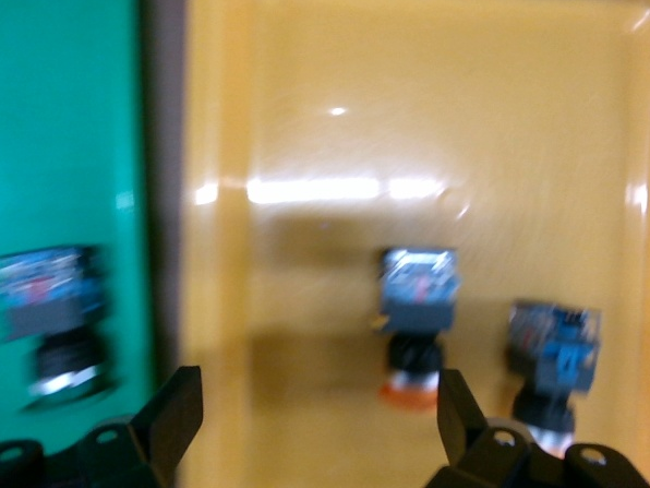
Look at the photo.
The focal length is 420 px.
- For a robot that picked up the yellow tray near [437, 95], which way would it carry it to reach the green tray near [67, 95], left or right in the frame?
- left
- Seen in this image, does the green-capped button near [56, 313] lie left or right of the gripper?
- left
- Can you tell me whether moving the gripper 2 centimetres forward would leave its fingertips short of the green-capped button near [56, 313]?
- yes
- Which vertical direction in the image leads the gripper away from the yellow tray near [437, 95]?
- down
